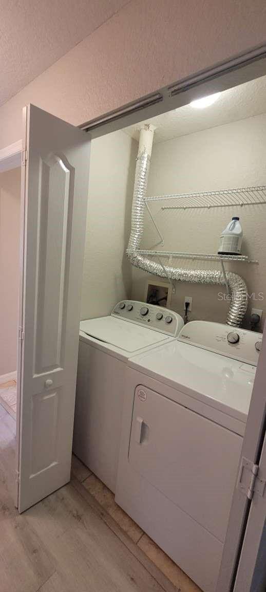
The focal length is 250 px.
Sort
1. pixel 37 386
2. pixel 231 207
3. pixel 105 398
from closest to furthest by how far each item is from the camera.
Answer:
pixel 37 386 → pixel 105 398 → pixel 231 207

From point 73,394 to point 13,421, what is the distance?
3.37ft

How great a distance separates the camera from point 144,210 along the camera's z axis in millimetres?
2205

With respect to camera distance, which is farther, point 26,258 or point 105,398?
point 105,398

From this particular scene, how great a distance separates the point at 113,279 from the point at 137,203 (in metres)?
0.67

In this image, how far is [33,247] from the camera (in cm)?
114

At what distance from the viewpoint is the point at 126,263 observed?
235cm

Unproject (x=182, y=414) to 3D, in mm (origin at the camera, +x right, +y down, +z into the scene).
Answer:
(217, 519, 1093)

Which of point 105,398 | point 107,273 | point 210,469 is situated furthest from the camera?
point 107,273

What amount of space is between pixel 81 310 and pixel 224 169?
1.52 metres

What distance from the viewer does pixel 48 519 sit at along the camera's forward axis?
4.54ft

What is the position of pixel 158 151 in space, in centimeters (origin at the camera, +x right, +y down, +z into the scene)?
(23, -130, 224)

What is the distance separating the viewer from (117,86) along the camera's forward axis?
999 mm

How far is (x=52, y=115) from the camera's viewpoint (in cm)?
110

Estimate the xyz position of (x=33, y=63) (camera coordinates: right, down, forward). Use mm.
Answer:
(-519, -1214, 1301)

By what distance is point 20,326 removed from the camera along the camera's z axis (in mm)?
1188

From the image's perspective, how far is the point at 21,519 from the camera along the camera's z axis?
4.49ft

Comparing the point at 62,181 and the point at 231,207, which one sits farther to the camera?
the point at 231,207

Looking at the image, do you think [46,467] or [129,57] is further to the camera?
[46,467]

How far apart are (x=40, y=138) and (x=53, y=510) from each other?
1.95 meters

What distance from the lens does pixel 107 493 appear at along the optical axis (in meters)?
1.57

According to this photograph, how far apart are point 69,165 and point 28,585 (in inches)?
75.4

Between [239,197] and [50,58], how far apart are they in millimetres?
1382
